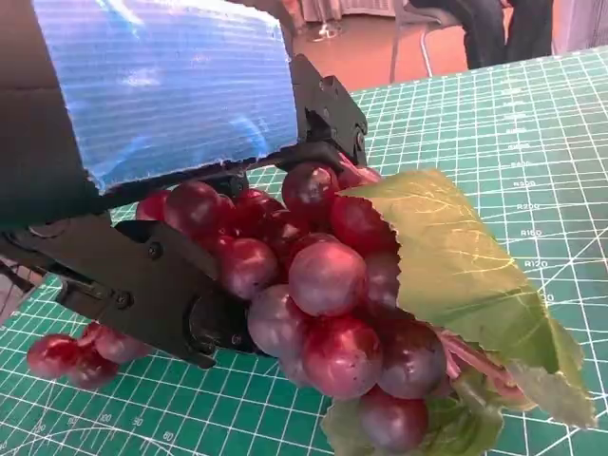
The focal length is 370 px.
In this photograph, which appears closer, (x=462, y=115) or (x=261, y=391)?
(x=261, y=391)

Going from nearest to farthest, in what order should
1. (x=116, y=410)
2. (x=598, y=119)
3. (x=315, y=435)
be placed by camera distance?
(x=315, y=435), (x=116, y=410), (x=598, y=119)

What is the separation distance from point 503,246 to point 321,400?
0.09 metres

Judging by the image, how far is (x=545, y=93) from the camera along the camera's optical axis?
21.4cm

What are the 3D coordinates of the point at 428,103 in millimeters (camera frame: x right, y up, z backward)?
(85, 85, -249)

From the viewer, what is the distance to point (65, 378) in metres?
0.17

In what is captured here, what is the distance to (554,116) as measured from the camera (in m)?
0.20

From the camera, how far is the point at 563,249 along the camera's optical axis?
0.14m

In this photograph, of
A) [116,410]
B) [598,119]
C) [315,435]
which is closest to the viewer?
[315,435]

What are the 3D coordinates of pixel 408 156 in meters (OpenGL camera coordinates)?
(0.060, 0.042, -0.211)

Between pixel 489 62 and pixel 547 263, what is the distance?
136.5 cm

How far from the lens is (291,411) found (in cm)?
12.4

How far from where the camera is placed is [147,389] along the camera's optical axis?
5.85 inches

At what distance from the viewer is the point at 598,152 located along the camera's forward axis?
16.8 centimetres

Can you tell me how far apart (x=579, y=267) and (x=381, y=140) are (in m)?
0.13

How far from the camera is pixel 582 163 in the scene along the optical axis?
16.6cm

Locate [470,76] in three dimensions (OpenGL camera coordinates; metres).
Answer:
(0.118, 0.108, -0.259)

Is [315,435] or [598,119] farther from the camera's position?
[598,119]

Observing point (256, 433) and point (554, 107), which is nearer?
point (256, 433)

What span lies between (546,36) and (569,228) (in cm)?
133.4

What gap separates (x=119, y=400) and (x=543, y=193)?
0.20 meters

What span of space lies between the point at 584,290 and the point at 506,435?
5.8cm

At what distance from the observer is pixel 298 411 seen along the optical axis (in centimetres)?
12.3
